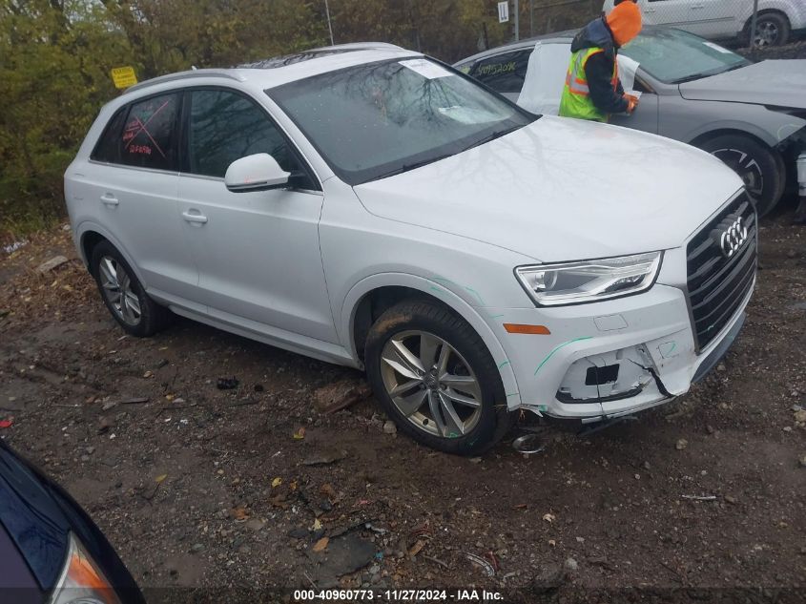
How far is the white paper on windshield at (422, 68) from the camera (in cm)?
431.2
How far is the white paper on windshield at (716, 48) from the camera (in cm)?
640.8
